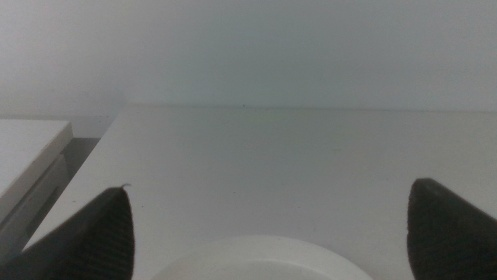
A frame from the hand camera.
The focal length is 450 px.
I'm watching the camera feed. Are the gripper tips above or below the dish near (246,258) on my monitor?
above
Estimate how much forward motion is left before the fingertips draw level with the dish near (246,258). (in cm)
20.0cm
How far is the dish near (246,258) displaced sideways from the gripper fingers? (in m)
left by 0.011m
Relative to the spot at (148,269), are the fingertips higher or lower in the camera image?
higher
